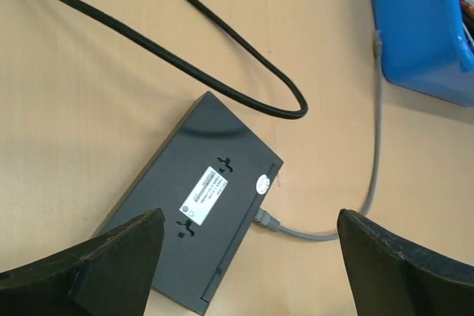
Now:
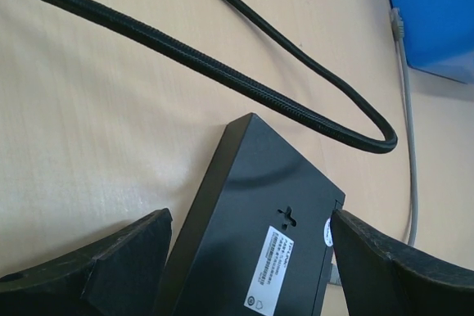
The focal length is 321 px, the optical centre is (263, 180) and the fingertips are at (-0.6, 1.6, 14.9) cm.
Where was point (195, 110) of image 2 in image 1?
[171, 86]
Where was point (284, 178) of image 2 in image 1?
[227, 138]
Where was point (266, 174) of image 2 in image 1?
[212, 132]
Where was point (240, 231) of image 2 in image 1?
[183, 163]
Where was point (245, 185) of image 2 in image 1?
[192, 134]
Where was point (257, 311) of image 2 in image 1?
[189, 217]
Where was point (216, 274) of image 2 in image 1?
[161, 184]
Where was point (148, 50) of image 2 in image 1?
[137, 44]
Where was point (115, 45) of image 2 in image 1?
[119, 38]
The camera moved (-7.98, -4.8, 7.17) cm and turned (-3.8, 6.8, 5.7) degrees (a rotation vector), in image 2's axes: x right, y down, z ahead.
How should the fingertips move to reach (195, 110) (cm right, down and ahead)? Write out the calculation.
In image 1: (171, 86)
Lens distortion: small
With the camera's turn undone = (171, 86) rotated by (3.8, -6.8, -5.7) degrees = (115, 70)
Shift in x = 115 − 195 = -80 px
Pixels from centre = 115 − 263 = -148 px
Depth = (focal length × move right − pixels from centre × move ahead) ÷ shift = (321 × (-7.98) − (-148) × 7.17) ÷ (-80) = (-2561.58 − (-1061.16)) ÷ (-80) = -1500.42 ÷ (-80) = 18.8 cm
Right of the camera = (x − centre x) × depth ÷ focal length = (195 − 263) × 18.8 ÷ 321 = -4.0 cm
Down from the camera = (y − centre y) × depth ÷ focal length = (110 − 180) × 18.8 ÷ 321 = -4.1 cm
Offset = (right, down, depth) − fingertips = (-4.0, -4.1, 18.8) − (-0.6, 1.6, 14.9) = (-3.4, -5.7, 3.9) cm
Between the fingers? no
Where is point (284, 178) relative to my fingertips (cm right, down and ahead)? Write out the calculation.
In image 1: (227, 138)
Lens distortion: small
With the camera's turn undone = (227, 138) rotated by (3.8, -6.8, -5.7) degrees = (182, 121)
Shift in x = 182 − 284 = -102 px
Pixels from centre = 182 − 263 = -81 px
Depth = (focal length × move right − pixels from centre × move ahead) ÷ shift = (321 × (-7.98) − (-81) × 7.17) ÷ (-102) = (-2561.58 − (-580.77)) ÷ (-102) = -1980.81 ÷ (-102) = 19.4 cm
Right of the camera = (x − centre x) × depth ÷ focal length = (284 − 263) × 19.4 ÷ 321 = 1.3 cm
Down from the camera = (y − centre y) × depth ÷ focal length = (178 − 180) × 19.4 ÷ 321 = -0.1 cm
Offset = (right, down, depth) − fingertips = (1.3, -0.1, 19.4) − (-0.6, 1.6, 14.9) = (1.9, -1.7, 4.5) cm
Between the fingers? no
